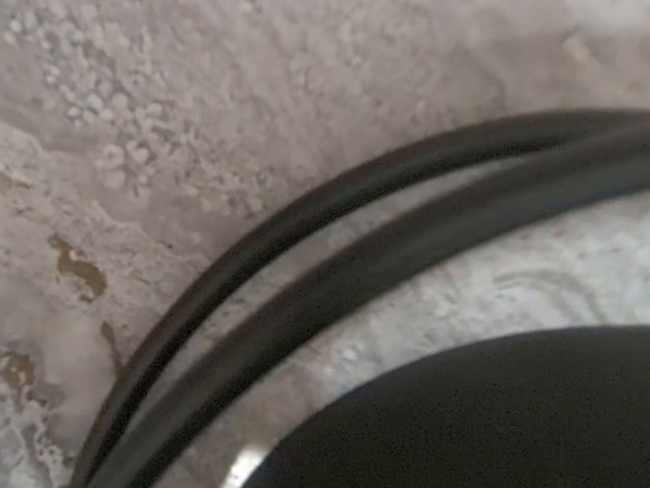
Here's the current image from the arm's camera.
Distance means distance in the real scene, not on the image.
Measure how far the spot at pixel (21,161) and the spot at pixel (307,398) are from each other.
6.4 centimeters

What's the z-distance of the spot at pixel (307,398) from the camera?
10.5 centimeters

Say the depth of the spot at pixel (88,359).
8.7 centimeters

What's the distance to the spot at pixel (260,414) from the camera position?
10.2 centimeters

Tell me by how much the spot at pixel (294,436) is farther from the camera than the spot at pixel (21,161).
2.6 centimeters

